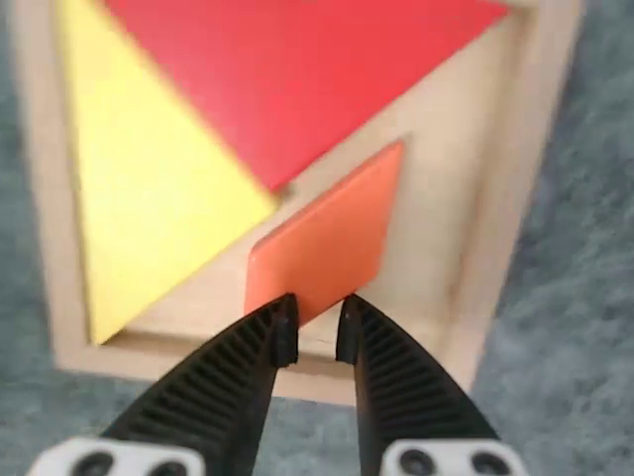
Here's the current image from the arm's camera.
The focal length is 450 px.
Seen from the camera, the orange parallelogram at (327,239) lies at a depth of 11.7 cm.
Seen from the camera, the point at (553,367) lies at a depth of 13.8 cm.
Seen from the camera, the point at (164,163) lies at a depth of 11.2 cm.
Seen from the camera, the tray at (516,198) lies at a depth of 11.9 cm.
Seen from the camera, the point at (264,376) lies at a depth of 10.2 cm.
